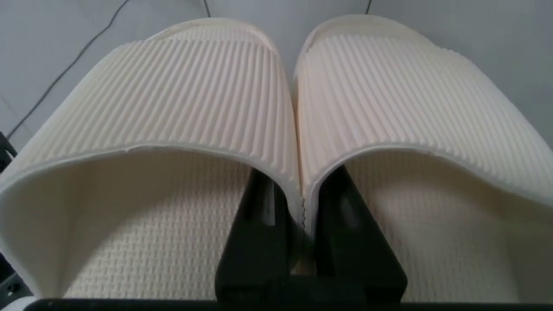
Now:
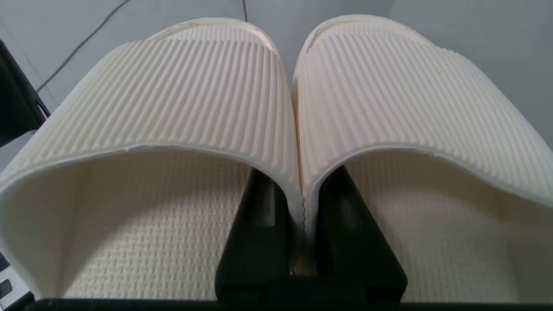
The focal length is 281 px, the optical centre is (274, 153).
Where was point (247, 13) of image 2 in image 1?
hidden
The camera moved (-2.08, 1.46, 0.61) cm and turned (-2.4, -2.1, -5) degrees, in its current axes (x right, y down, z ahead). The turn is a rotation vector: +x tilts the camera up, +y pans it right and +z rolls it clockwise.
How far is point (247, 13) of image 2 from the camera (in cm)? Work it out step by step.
Same point in image 1: hidden, so can't triangulate
Depth ≈ 52.0 cm
